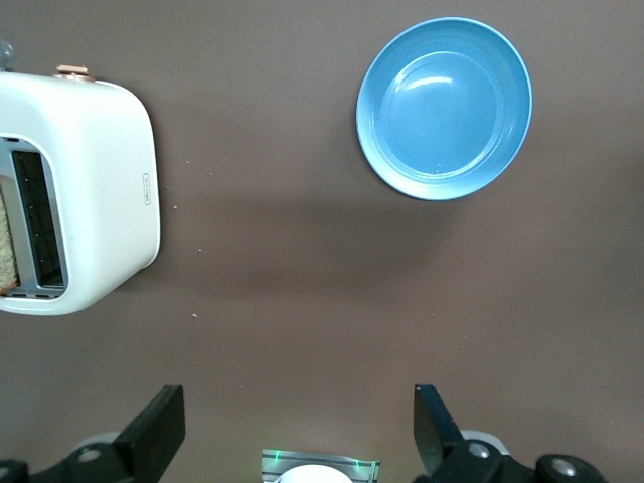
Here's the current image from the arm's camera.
In the wrist camera image, does the white toaster need to be moved right or left to be at the blue plate at column 446, row 96? Format: JSON
Answer: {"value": "right"}
Moving the white toaster toward the blue plate at column 446, row 96: up or down, as seen in the picture? Format: JSON
Answer: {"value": "up"}
